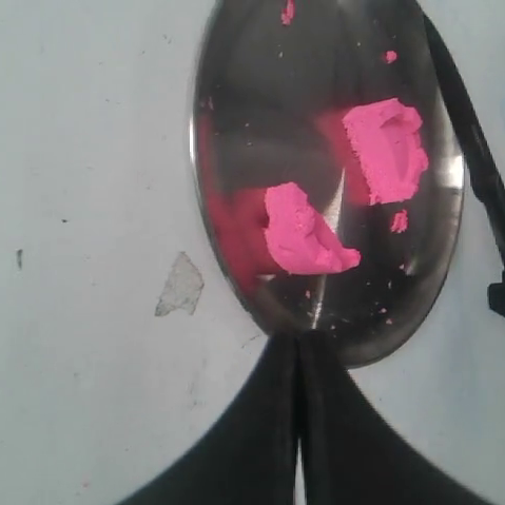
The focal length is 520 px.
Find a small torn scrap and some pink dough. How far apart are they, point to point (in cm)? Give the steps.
Small torn scrap: at (183, 285), depth ≈ 25.3 cm
Pink dough: at (300, 241), depth ≈ 27.3 cm
Gap in the image plane ≈ 6.1 cm
Depth gap = 27.3 - 25.3 = 2.0 cm
Straight-line distance = √(gap in the image plane² + depth gap²) = √(6.1² + 2.0²) = 6.4 cm
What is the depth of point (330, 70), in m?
0.331
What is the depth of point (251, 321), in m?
0.282
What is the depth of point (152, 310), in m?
0.240
